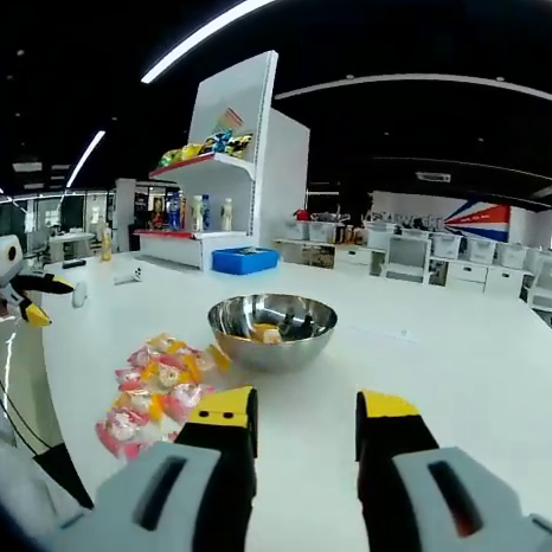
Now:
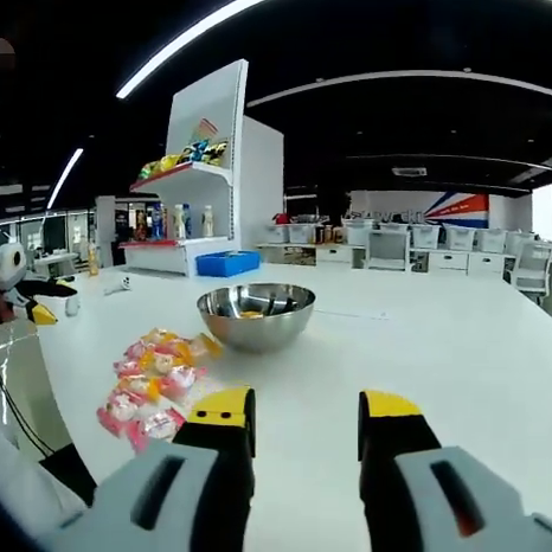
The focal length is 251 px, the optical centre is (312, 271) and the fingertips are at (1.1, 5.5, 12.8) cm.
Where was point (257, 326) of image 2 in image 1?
[273, 349]
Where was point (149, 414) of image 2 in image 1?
[151, 436]
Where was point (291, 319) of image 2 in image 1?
[311, 344]
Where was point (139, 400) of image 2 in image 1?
[140, 421]
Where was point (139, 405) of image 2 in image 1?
[140, 425]
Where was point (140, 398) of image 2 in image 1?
[141, 418]
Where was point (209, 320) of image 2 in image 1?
[220, 337]
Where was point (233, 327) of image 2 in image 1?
[246, 347]
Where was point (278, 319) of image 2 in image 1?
[297, 344]
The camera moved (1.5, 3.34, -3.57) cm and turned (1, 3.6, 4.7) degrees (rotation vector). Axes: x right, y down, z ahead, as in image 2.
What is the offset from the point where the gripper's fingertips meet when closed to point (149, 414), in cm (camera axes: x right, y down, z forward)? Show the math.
Match in image 1: (151, 436)
Lens distortion: too large to triangulate
Estimated depth ≈ 20.6 cm
Right of the camera ≈ -18.6 cm
Down from the camera ≈ 16.4 cm
From the fingertips = (right, down, depth) - fingertips = (-18.6, 16.4, 20.6) - (1.1, 5.5, 12.8) = (-19.7, 10.9, 7.8) cm
Between the fingers? no
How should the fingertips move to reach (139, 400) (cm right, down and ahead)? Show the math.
Match in image 1: (140, 421)
Lens distortion: too large to triangulate
Estimated depth ≈ 21.3 cm
Right of the camera ≈ -20.5 cm
Down from the camera ≈ 15.4 cm
From the fingertips = (right, down, depth) - fingertips = (-20.5, 15.4, 21.3) - (1.1, 5.5, 12.8) = (-21.6, 9.9, 8.5) cm
Between the fingers? no
